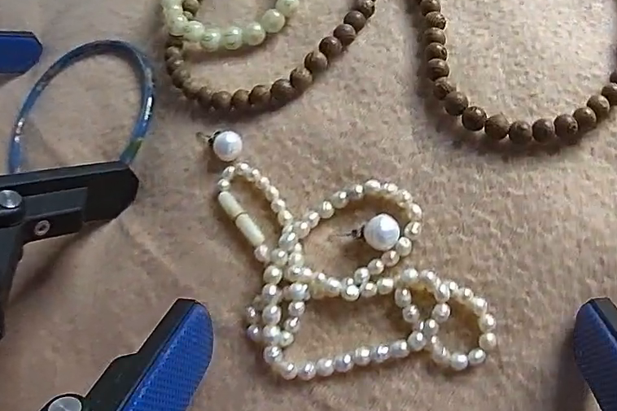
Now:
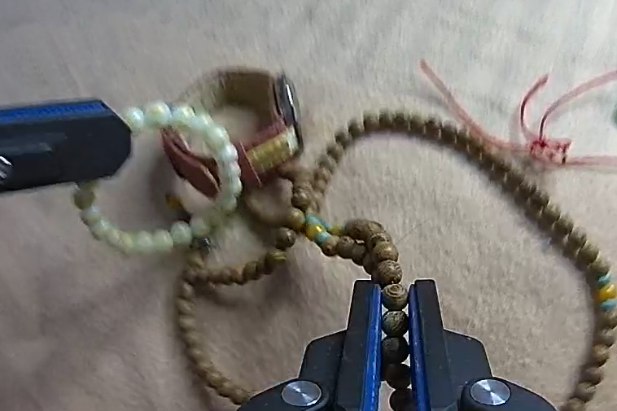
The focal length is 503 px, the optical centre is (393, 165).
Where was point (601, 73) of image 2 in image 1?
out of view
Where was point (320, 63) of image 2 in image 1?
out of view
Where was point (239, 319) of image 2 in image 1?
out of view
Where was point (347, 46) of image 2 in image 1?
out of view
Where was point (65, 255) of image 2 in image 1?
out of view
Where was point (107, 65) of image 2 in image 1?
out of view
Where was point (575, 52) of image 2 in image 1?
out of view
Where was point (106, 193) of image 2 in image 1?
out of view
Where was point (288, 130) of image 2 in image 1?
out of view
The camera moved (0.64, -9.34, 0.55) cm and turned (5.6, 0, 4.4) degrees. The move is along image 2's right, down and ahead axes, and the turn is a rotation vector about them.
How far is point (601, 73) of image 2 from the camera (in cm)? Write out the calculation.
Match in image 1: out of view, so can't triangulate
Depth ≈ 19.9 cm
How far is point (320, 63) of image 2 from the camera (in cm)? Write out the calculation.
Match in image 1: out of view, so can't triangulate
Depth ≈ 22.0 cm
